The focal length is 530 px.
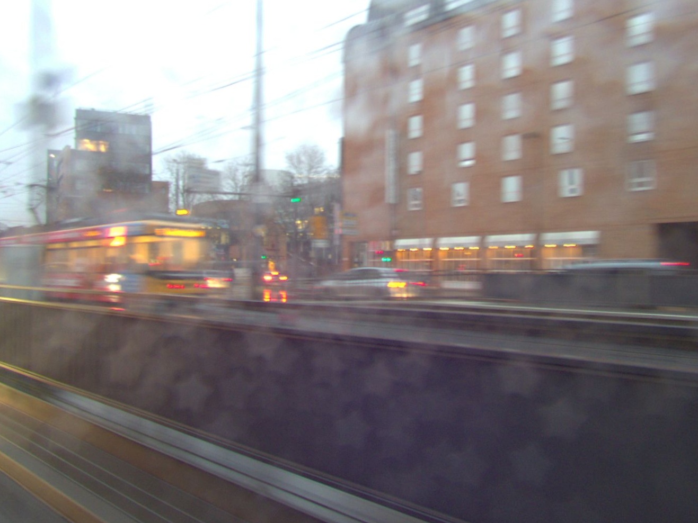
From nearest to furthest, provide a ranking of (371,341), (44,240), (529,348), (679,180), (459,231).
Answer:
(529,348)
(371,341)
(44,240)
(679,180)
(459,231)

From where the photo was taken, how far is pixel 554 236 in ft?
111

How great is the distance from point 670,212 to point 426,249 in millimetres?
15660

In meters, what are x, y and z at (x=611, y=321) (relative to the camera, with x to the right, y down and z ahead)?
(5.07, 1.12, 10.40)

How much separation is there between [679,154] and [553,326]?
2429 centimetres

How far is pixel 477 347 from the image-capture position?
32.6ft

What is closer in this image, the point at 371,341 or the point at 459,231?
the point at 371,341

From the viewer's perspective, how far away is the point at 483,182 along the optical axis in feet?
122

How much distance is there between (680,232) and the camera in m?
35.7

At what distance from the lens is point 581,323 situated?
1081 centimetres

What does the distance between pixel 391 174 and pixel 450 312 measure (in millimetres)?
30006

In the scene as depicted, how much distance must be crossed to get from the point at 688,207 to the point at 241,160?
79.0 ft

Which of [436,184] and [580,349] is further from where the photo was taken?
[436,184]

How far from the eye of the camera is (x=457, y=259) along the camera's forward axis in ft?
150

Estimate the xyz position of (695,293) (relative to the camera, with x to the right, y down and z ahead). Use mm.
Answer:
(7989, 716, 12490)

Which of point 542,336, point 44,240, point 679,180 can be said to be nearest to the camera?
point 542,336

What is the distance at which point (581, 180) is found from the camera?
32.9 meters

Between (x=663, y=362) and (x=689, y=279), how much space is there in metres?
5.57

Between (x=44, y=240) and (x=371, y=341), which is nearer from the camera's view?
(x=371, y=341)

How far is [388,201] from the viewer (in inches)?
1629

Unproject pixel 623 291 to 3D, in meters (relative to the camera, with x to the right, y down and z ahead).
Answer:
(6.87, 0.72, 13.48)

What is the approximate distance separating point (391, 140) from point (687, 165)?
106 ft

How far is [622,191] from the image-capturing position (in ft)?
103
